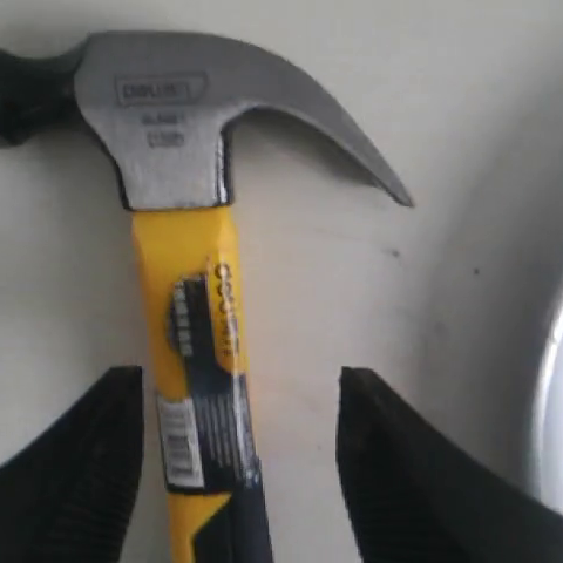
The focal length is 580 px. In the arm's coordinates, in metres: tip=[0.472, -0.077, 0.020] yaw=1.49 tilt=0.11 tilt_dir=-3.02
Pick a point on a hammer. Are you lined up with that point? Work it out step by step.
Hammer: pixel (158, 96)
Going straight down, the gripper lands at: (247, 361)
Gap right in the picture ≈ -0.019 m
Gap up in the picture ≈ 0.063 m
Picture right, in the arm's axes = (cos(yaw), sin(yaw)) = (cos(1.49), sin(1.49)) = (0.081, 0.997)
Picture up, in the arm's axes = (-sin(yaw), cos(yaw)) = (-0.997, 0.081)
Move = gap right × picture right + gap up × picture up = -0.019 × (0.081, 0.997) + 0.063 × (-0.997, 0.081) = (-0.064, -0.014) m
Goal = tip + move = (0.472, -0.077) + (-0.064, -0.014) = (0.408, -0.091) m
Distance to move = √((-0.064)² + (-0.014)²) = 0.066 m
Lined up (within 0.02 m)? 0.066 ≥ 0.02, so no
